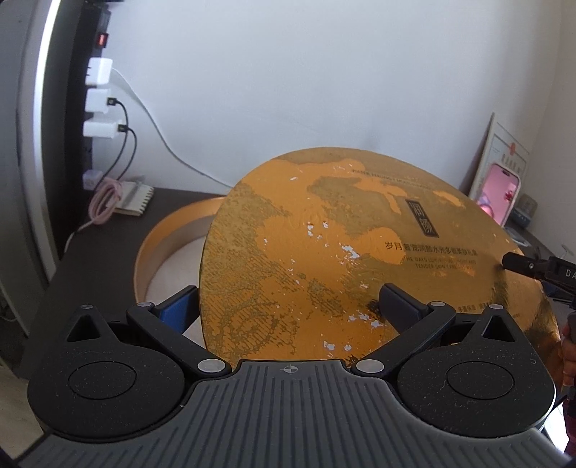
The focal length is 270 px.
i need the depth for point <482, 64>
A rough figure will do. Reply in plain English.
Around 0.55 meters.
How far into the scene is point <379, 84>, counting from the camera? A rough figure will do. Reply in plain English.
0.55 meters.
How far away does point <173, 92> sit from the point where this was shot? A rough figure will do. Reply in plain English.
Estimated at 0.45 meters.
